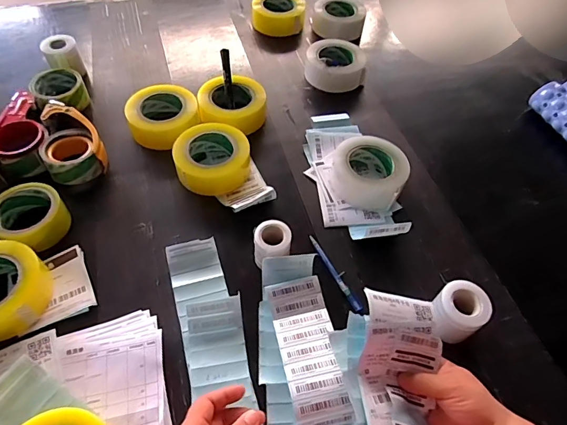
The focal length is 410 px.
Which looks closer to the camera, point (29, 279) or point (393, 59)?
point (29, 279)

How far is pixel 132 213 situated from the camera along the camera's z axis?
0.640 metres

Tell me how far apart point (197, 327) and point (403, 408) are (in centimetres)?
26.7

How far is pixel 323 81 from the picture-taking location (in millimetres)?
824

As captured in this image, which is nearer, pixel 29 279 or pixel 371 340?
pixel 371 340

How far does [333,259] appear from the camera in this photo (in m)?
0.603

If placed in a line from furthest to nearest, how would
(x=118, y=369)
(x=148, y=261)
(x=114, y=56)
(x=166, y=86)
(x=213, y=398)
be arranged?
(x=114, y=56) > (x=166, y=86) > (x=148, y=261) > (x=118, y=369) > (x=213, y=398)

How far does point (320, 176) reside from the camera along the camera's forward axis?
27.40 inches

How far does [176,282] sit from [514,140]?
682 millimetres

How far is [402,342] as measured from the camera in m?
0.461

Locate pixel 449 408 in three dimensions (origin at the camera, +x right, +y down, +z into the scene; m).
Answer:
(0.177, 0.209, 0.435)

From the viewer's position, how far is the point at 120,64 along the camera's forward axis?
859 mm

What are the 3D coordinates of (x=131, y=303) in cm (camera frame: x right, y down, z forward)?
(-20.5, 12.3, 55.1)

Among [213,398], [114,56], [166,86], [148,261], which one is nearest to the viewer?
[213,398]

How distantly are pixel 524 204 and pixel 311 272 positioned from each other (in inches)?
15.43

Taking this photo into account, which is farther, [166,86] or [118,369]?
[166,86]

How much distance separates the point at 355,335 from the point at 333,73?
0.553m

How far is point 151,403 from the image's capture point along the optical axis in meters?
0.477

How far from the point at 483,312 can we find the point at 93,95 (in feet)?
2.547

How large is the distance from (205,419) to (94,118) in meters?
0.609

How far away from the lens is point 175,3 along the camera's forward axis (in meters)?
1.024

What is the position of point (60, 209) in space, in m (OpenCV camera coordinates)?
(-0.330, -0.004, 0.604)

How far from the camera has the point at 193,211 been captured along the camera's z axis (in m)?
0.648
